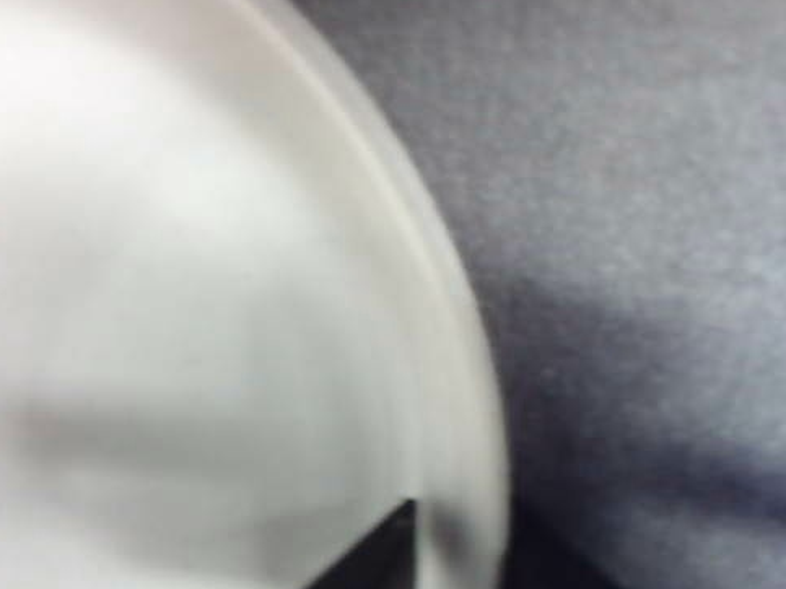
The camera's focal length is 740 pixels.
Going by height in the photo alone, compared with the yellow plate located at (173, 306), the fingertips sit lower.
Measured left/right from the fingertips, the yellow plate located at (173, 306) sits 5.4 centimeters left.
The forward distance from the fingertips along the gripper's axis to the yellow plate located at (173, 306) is 2.7 centimeters.
